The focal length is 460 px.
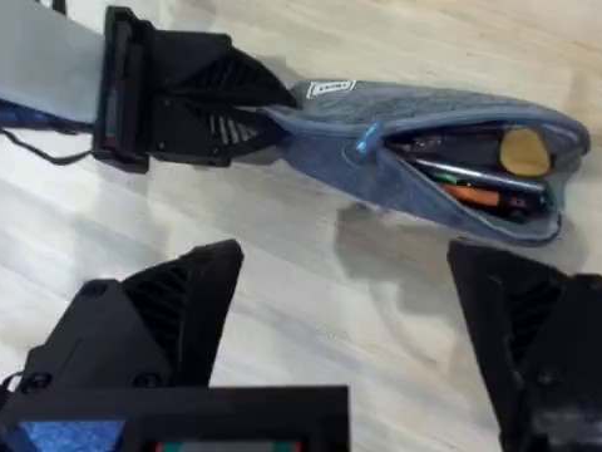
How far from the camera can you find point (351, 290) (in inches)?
15.73

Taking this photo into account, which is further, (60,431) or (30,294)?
(30,294)

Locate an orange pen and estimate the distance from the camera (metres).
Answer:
(477, 197), 0.320 metres

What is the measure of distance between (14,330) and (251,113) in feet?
1.28

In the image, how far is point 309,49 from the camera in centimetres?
39.0

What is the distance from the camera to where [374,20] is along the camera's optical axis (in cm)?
37.0

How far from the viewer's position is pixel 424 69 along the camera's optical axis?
361 mm

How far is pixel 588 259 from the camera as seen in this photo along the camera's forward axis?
0.34 meters

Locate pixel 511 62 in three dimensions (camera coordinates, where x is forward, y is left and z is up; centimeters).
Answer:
(33.9, -16.2, 12.6)

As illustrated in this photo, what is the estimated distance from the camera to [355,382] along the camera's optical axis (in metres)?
0.41

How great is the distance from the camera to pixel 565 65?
32.7 centimetres

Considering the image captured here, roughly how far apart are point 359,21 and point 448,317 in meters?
0.26

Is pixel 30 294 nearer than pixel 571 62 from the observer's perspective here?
No

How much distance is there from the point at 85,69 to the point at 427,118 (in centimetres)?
21.0

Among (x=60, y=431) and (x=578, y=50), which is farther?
(x=578, y=50)

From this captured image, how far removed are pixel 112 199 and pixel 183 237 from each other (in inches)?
3.39

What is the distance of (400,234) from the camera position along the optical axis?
14.99 inches

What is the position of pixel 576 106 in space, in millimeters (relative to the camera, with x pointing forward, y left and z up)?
(327, -207, 90)
